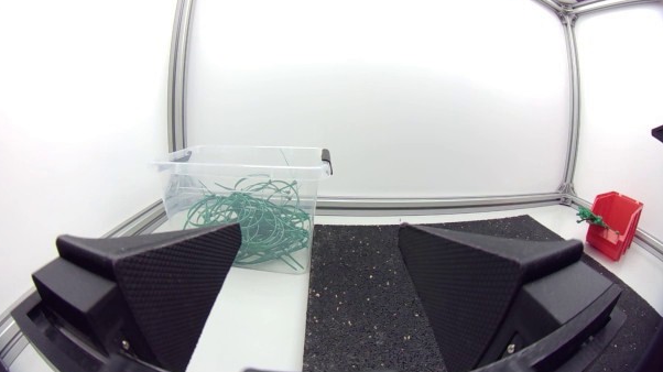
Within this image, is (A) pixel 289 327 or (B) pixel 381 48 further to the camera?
(B) pixel 381 48

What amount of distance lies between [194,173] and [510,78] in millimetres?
851

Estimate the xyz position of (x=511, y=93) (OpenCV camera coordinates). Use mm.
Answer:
(566, -270, 587)

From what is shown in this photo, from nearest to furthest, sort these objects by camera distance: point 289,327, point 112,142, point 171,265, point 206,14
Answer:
point 171,265
point 289,327
point 112,142
point 206,14

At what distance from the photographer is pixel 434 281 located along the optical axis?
8.5cm

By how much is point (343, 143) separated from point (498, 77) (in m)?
0.521

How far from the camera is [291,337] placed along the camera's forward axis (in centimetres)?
24.5

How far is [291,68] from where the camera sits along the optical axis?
1.820 feet

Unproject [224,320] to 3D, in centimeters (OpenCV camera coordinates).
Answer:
(-12.8, 16.9, 25.5)

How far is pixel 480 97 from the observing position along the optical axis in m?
0.590

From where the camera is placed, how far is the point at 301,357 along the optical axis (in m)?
0.216

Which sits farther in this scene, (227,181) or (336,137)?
(336,137)

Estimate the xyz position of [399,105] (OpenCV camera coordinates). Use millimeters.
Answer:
(173, -201, 591)

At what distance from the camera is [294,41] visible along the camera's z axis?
534 millimetres

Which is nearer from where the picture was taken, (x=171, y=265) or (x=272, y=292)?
(x=171, y=265)

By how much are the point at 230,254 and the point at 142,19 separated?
572 mm

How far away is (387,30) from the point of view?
0.533m

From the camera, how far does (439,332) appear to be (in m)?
0.075

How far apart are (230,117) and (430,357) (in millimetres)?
632

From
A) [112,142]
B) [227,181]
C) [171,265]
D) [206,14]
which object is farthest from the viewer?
[206,14]

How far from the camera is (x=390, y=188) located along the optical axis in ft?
2.139

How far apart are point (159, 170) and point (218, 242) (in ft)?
1.031

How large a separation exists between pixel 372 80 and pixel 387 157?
0.199 metres
